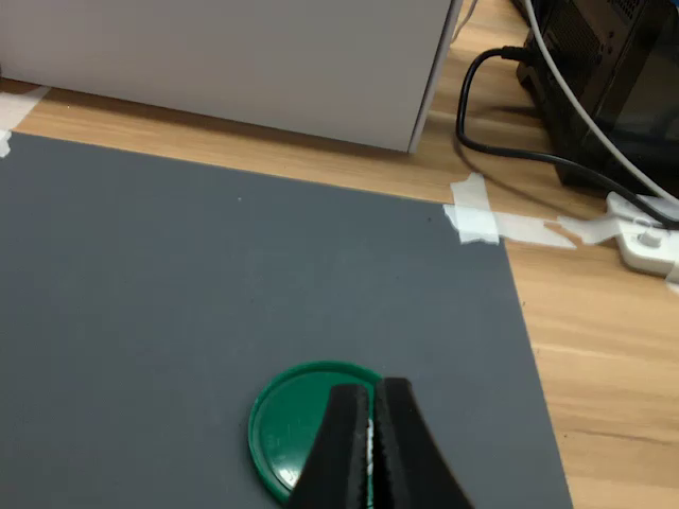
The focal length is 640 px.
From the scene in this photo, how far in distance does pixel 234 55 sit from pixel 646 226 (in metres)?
0.33

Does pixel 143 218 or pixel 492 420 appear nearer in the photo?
pixel 492 420

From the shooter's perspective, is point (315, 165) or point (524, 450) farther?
point (315, 165)

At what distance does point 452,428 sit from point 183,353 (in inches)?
5.68

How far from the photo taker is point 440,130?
56.2 cm

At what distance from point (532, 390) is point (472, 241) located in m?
0.13

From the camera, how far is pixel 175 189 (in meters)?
0.45

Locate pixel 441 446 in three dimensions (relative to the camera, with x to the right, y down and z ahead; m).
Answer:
(0.049, 0.094, 0.315)

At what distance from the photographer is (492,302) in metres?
0.40

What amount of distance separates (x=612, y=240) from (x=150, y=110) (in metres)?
0.37

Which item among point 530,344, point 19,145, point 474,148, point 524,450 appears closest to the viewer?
point 524,450

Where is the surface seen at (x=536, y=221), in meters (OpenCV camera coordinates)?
(0.145, -0.024, 0.480)

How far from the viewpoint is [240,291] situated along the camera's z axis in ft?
1.25

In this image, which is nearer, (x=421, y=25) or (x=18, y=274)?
(x=18, y=274)

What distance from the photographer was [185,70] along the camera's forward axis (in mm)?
505

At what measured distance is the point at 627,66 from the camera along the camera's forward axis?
1.589 ft

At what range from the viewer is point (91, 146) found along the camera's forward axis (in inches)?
18.35

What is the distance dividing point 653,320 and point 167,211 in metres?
0.32

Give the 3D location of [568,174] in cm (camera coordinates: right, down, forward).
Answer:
(18.5, -6.4, 52.6)

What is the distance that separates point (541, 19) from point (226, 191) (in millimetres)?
399

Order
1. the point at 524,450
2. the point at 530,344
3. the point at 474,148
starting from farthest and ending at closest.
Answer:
the point at 474,148
the point at 530,344
the point at 524,450

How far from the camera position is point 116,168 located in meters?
0.45

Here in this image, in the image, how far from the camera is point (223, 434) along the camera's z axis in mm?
307
